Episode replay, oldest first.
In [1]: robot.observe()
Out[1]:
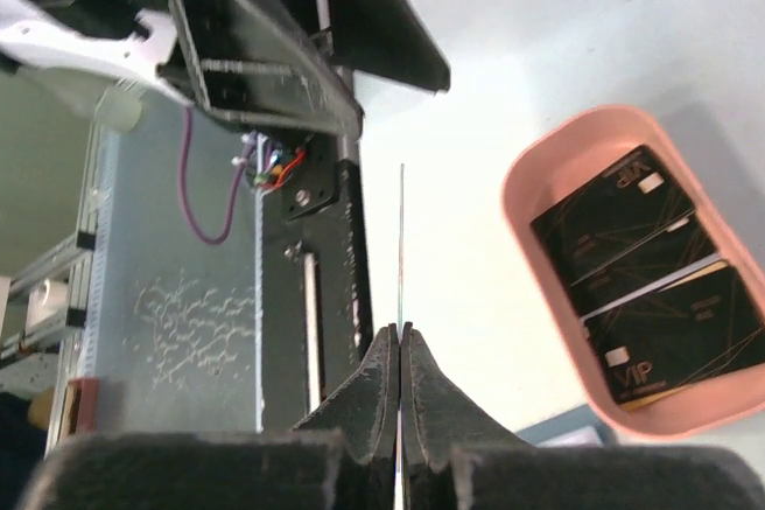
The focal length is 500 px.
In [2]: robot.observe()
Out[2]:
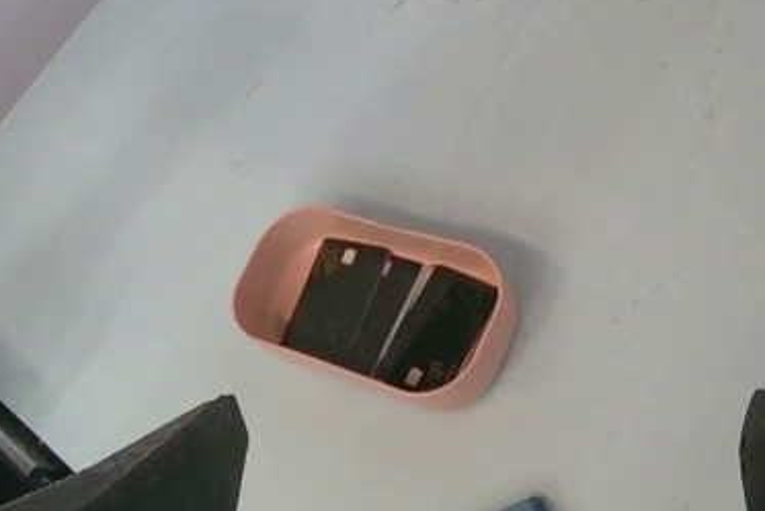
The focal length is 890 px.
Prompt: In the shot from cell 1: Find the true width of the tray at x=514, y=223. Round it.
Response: 0.11 meters

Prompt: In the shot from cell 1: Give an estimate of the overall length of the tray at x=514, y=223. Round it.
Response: Looks like 0.19 meters.

